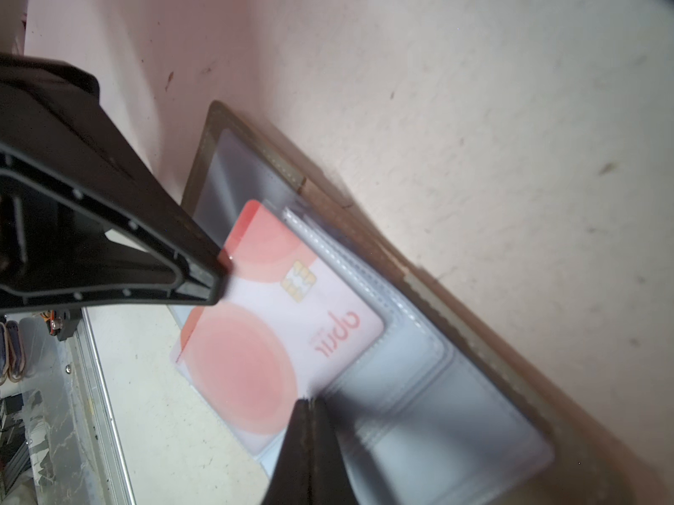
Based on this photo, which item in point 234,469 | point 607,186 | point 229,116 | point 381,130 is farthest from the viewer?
point 234,469

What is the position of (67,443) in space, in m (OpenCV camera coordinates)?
(-0.341, 0.226, 0.327)

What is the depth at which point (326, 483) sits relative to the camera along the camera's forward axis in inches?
2.42

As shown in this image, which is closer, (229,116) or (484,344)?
(484,344)

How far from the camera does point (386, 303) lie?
0.262 ft

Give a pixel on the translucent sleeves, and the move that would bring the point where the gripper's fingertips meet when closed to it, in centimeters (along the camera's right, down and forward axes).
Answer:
(426, 394), offset (3.3, -1.5, -1.6)

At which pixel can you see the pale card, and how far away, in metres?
[273,341], 0.097 metres

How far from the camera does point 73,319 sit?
264mm

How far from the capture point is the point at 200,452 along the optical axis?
0.154 m

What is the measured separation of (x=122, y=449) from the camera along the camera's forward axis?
0.226 metres

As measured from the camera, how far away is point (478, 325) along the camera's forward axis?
7.4cm

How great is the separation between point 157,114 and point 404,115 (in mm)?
147

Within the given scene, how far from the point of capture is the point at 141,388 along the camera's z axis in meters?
0.194

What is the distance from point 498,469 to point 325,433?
0.042m

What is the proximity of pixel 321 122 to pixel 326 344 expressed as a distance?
0.066 m

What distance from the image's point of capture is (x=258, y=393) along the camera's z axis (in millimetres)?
104

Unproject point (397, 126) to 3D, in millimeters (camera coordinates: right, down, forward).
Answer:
(16, -31, 78)

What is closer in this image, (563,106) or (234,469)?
(563,106)

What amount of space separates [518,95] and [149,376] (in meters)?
0.235
